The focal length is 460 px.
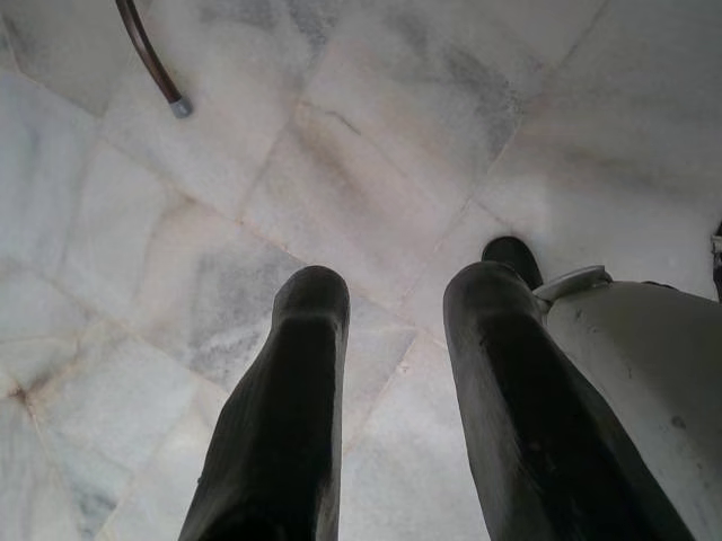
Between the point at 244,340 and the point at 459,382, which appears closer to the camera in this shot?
the point at 459,382

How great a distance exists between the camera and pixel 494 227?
1.738 ft

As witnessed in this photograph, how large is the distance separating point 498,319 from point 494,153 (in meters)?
0.488

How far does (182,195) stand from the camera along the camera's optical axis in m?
0.608

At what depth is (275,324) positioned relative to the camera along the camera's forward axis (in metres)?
0.079

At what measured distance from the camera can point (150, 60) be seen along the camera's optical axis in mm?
520

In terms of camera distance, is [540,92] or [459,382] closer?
[459,382]

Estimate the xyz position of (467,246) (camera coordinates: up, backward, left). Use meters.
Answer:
(0.028, -0.540, -0.121)

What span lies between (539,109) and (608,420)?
0.513 m

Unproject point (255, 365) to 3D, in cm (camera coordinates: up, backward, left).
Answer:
(-1.4, -6.9, 1.6)

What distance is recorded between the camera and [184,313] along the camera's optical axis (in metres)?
0.632

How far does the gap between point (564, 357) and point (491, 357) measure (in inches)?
0.43

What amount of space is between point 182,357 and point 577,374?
0.652 metres

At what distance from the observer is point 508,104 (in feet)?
1.684

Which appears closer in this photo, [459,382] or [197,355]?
[459,382]

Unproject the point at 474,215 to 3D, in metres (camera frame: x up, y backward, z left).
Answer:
(0.063, -0.535, -0.128)

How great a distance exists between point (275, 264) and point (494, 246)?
27.2 centimetres

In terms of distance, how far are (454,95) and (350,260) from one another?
0.749ft

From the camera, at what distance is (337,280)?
0.319 feet

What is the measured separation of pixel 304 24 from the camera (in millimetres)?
542

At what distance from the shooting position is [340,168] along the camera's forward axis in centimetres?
56.2
